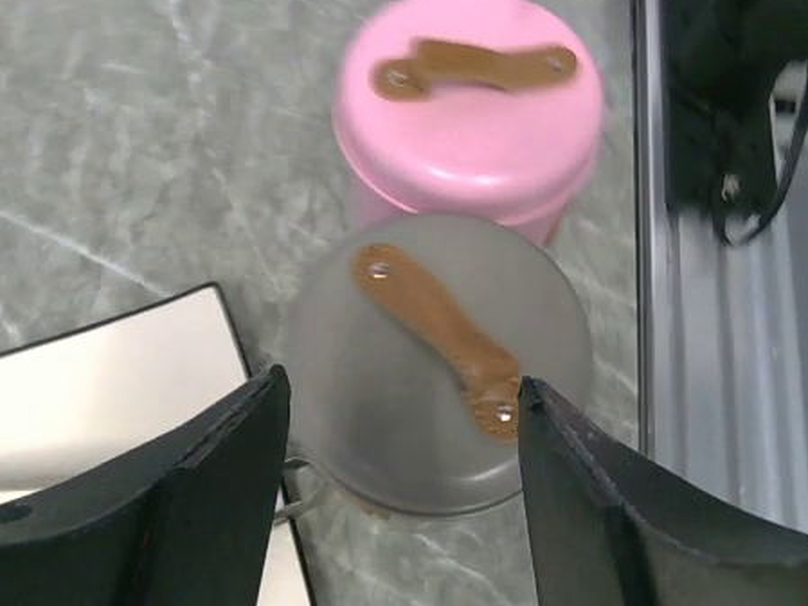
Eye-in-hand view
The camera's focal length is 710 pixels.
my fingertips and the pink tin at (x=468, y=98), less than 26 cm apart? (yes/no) Yes.
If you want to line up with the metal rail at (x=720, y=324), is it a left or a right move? Right.
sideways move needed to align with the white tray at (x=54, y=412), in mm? Left by 193 mm.
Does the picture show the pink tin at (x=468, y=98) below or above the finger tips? Above.
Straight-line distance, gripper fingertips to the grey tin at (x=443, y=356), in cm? About 8 cm.
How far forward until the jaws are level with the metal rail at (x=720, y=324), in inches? About 7 in.
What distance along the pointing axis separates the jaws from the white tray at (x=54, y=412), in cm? About 11 cm.
